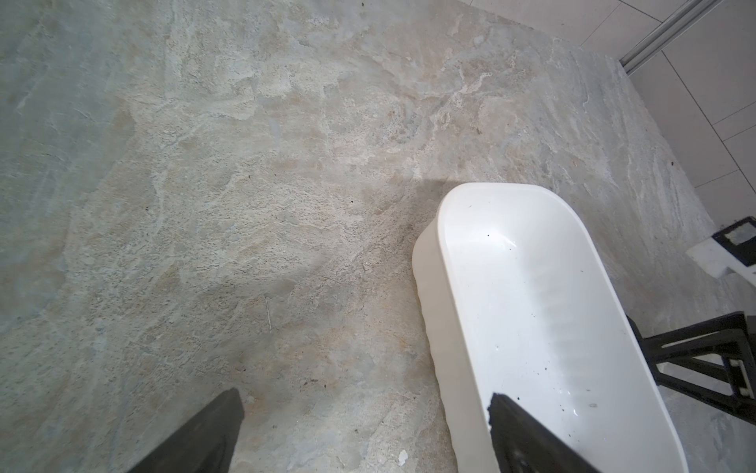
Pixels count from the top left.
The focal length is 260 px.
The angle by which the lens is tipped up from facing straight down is 30°.
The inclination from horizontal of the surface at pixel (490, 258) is 0°.
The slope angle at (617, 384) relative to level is 89°.
